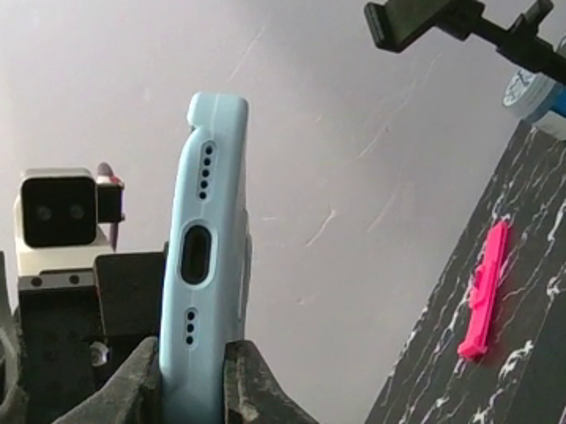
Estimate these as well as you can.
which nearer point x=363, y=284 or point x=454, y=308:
point x=454, y=308
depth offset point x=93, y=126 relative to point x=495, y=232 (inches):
5
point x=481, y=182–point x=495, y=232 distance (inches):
6
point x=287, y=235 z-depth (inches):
34
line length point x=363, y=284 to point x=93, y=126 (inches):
15
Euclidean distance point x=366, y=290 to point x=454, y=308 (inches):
6
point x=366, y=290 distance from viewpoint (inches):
34
